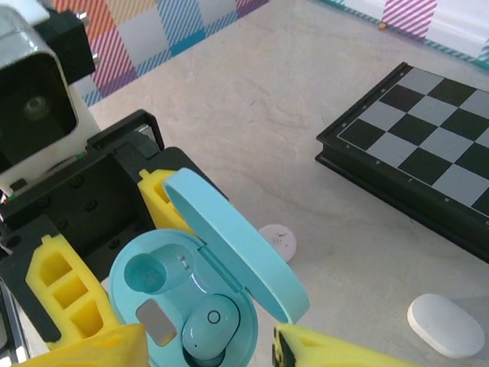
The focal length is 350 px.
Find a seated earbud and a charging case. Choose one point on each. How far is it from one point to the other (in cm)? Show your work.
Seated earbud: pixel (211, 327), depth ≈ 11.1 cm
Charging case: pixel (166, 271), depth ≈ 12.6 cm
Offset across the image ≈ 2.2 cm
Depth offset = 12.6 - 11.1 = 1.5 cm
Distance = sqrt(offset across the image^2 + depth offset^2) = sqrt(2.2^2 + 1.5^2) = 2.7 cm
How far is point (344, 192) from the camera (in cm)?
42.8
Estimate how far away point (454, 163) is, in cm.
37.1
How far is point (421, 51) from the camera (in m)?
0.540
